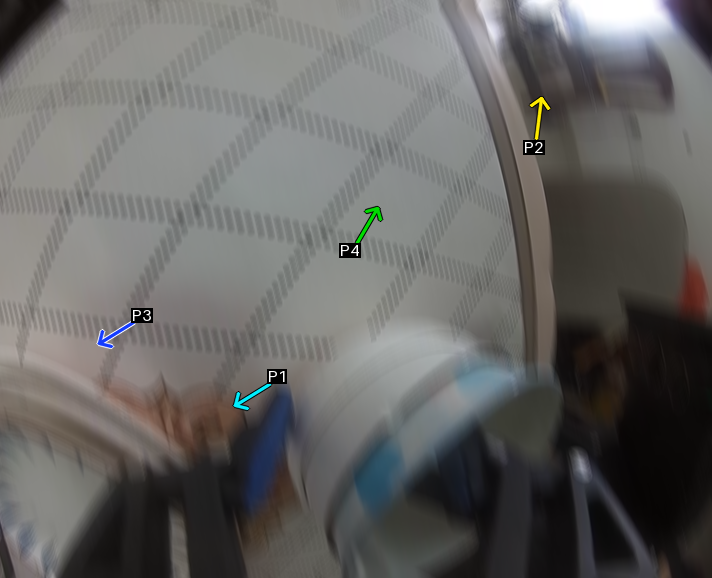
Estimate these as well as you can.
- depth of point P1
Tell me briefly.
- The depth at point P1 is 5.3 in.
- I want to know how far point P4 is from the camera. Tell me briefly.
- From the lens, point P4 is about 6.0 in away.
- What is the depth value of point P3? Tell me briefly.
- Point P3 is at a depth of 3.9 in.
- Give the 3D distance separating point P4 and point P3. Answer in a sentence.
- The Euclidean distance from point P4 to point P3 measures 6.1 in.
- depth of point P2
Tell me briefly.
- The camera is separated from point P2 by 45.3 in.
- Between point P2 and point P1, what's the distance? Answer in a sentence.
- Between point P2 and point P1, the distance is 72.6 in.
